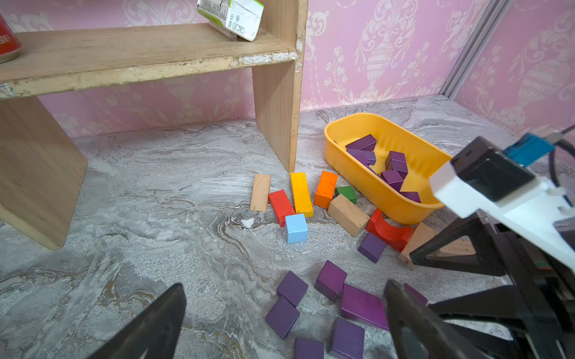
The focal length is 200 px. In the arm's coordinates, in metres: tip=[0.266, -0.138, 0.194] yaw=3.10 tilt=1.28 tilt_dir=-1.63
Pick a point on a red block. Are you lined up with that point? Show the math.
Red block: pixel (282, 207)
Going straight down, the gripper lands at: (276, 354)
Error right in the image ≈ 0.006 m
Error up in the image ≈ 0.179 m
Image right, in the arm's axes = (cos(yaw), sin(yaw)) = (cos(3.10), sin(3.10)) = (-0.999, 0.042)
Image up, in the arm's axes = (-sin(yaw), cos(yaw)) = (-0.042, -0.999)
Move = error right × image right + error up × image up = 0.006 × (-0.999, 0.042) + 0.179 × (-0.042, -0.999) = (-0.014, -0.179) m
Goal = tip + move = (0.266, -0.138) + (-0.014, -0.179) = (0.252, -0.317) m
Length of the move = √((-0.014)² + (-0.179)²) = 0.180 m
Lined up (within 0.02 m)? 0.180 ≥ 0.02, so no
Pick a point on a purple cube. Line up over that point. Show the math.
Purple cube: pixel (332, 275)
Going straight down, the gripper lands at: (276, 354)
Error right in the image ≈ 0.068 m
Error up in the image ≈ 0.069 m
Image right, in the arm's axes = (cos(yaw), sin(yaw)) = (cos(3.10), sin(3.10)) = (-0.999, 0.042)
Image up, in the arm's axes = (-sin(yaw), cos(yaw)) = (-0.042, -0.999)
Move = error right × image right + error up × image up = 0.068 × (-0.999, 0.042) + 0.069 × (-0.042, -0.999) = (-0.071, -0.066) m
Goal = tip + move = (0.266, -0.138) + (-0.071, -0.066) = (0.195, -0.204) m
Length of the move = √((-0.071)² + (-0.066)²) = 0.097 m
Lined up before moving (within 0.02 m)? 0.097 ≥ 0.02, so no
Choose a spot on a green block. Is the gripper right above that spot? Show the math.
Green block: pixel (346, 191)
Going straight down, the gripper lands at: (276, 354)
Error right in the image ≈ 0.122 m
Error up in the image ≈ 0.216 m
Image right, in the arm's axes = (cos(yaw), sin(yaw)) = (cos(3.10), sin(3.10)) = (-0.999, 0.042)
Image up, in the arm's axes = (-sin(yaw), cos(yaw)) = (-0.042, -0.999)
Move = error right × image right + error up × image up = 0.122 × (-0.999, 0.042) + 0.216 × (-0.042, -0.999) = (-0.131, -0.211) m
Goal = tip + move = (0.266, -0.138) + (-0.131, -0.211) = (0.135, -0.349) m
Length of the move = √((-0.131)² + (-0.211)²) = 0.248 m
Lined up (within 0.02 m)? 0.248 ≥ 0.02, so no
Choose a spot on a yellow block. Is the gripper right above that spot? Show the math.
Yellow block: pixel (302, 199)
Going straight down, the gripper lands at: (276, 354)
Error right in the image ≈ 0.040 m
Error up in the image ≈ 0.195 m
Image right, in the arm's axes = (cos(yaw), sin(yaw)) = (cos(3.10), sin(3.10)) = (-0.999, 0.042)
Image up, in the arm's axes = (-sin(yaw), cos(yaw)) = (-0.042, -0.999)
Move = error right × image right + error up × image up = 0.040 × (-0.999, 0.042) + 0.195 × (-0.042, -0.999) = (-0.048, -0.193) m
Goal = tip + move = (0.266, -0.138) + (-0.048, -0.193) = (0.218, -0.331) m
Length of the move = √((-0.048)² + (-0.193)²) = 0.199 m
Lined up (within 0.02 m)? 0.199 ≥ 0.02, so no
